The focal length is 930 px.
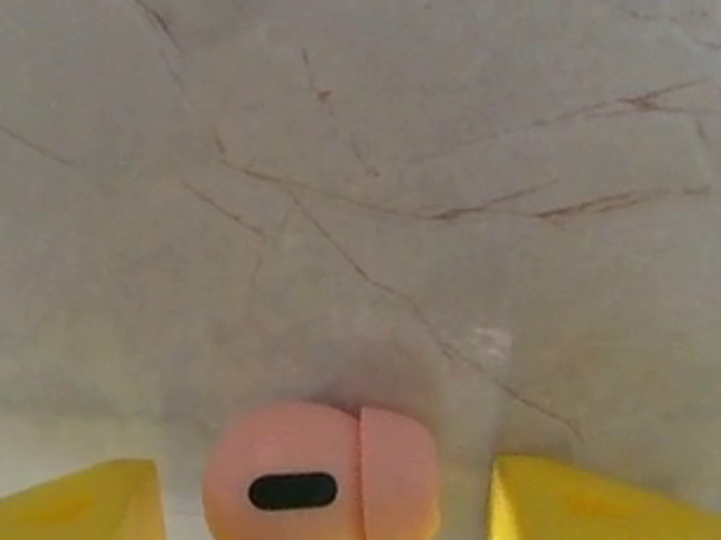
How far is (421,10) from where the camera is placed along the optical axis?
7.0 centimetres

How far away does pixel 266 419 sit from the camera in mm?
87

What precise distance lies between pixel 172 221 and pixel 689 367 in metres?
0.048

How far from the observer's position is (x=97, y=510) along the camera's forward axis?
0.081 metres

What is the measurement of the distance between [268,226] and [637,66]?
0.034m

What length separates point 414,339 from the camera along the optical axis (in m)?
0.087

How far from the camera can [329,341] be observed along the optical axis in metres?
0.088

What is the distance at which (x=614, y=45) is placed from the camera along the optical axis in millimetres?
71

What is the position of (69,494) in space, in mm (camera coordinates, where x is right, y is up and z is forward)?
(-26, -20, 84)

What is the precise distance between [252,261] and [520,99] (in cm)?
2.8

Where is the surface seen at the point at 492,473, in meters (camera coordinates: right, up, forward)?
(0.013, -0.020, 0.094)

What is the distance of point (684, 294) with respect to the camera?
0.082 meters

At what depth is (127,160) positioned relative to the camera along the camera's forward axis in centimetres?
8.0

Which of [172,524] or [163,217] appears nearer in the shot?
[163,217]

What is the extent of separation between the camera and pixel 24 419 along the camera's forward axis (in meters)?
0.097

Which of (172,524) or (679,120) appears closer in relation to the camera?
(679,120)

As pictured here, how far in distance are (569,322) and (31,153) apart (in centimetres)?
5.0

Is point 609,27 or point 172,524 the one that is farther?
point 172,524

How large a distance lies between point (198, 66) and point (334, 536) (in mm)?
43

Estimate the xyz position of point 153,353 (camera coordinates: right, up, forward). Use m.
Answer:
(-0.020, -0.008, 0.091)
